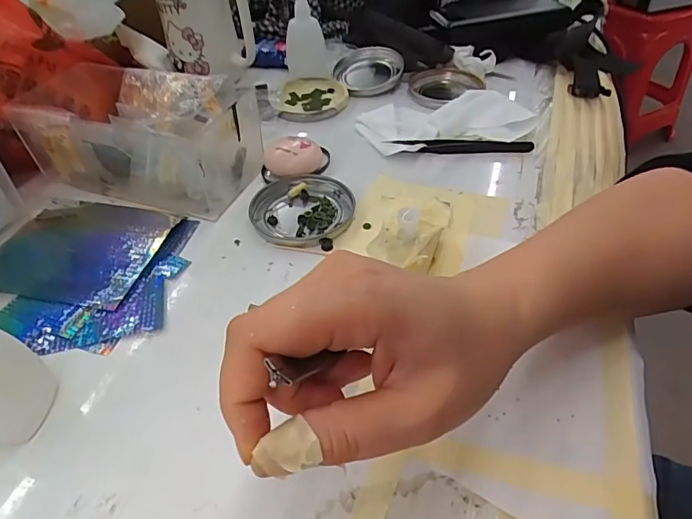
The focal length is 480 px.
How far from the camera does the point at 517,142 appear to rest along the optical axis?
16.38 inches

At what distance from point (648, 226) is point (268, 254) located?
237 millimetres

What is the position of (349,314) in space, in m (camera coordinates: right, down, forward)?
(0.001, 0.018, 0.154)

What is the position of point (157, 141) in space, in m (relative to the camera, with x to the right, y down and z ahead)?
(-0.131, -0.082, 0.331)

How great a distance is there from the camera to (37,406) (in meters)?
0.253

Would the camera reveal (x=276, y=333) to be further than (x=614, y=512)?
No

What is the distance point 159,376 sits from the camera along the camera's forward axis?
271mm

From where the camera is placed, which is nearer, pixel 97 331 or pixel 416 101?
pixel 97 331

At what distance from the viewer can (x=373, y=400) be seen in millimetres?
162

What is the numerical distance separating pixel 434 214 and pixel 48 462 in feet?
0.840

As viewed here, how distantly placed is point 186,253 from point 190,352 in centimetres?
8.8

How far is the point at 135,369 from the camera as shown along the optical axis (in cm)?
27.5

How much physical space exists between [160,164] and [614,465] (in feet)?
1.100

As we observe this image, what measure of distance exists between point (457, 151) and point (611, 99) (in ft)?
0.526

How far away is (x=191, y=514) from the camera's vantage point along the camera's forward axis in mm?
218

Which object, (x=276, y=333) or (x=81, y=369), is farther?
(x=81, y=369)

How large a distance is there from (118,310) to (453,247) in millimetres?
228

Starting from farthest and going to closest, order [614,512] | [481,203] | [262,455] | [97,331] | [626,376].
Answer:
1. [481,203]
2. [97,331]
3. [626,376]
4. [614,512]
5. [262,455]

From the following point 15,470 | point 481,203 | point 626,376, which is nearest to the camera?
point 15,470

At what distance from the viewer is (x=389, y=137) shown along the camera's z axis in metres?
0.441

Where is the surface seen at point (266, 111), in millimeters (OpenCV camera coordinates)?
(-81, -149, 482)

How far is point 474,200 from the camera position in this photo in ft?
1.238

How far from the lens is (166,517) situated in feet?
0.714
